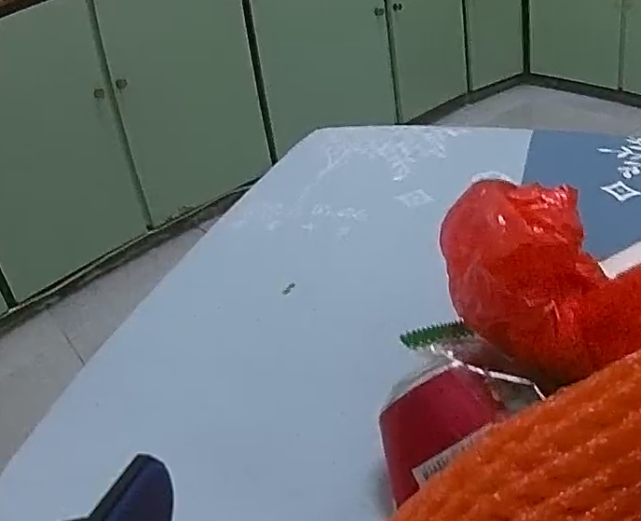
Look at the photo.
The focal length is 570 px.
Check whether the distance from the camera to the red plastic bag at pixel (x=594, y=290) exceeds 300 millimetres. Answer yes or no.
no
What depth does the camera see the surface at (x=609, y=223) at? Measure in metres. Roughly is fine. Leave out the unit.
0.37
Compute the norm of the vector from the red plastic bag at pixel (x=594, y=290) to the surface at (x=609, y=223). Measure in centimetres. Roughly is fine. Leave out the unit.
24
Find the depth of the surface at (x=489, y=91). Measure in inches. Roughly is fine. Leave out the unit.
89
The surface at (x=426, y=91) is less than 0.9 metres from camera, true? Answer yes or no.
no
